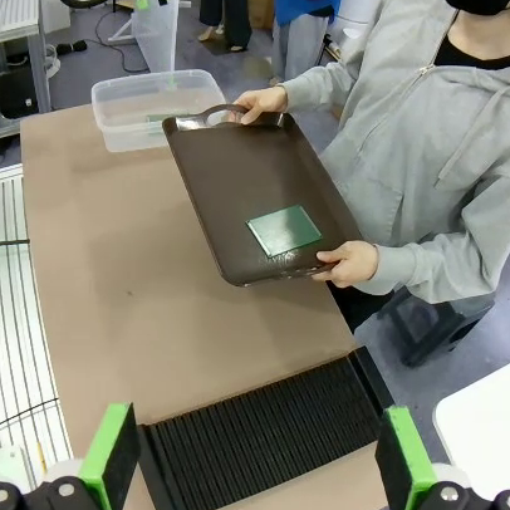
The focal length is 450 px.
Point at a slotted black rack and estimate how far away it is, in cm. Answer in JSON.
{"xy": [210, 456], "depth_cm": 73.9}
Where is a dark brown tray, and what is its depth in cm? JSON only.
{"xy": [244, 172], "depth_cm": 84.1}
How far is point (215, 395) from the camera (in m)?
0.81
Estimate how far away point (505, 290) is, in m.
2.25
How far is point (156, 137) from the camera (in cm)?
104.3
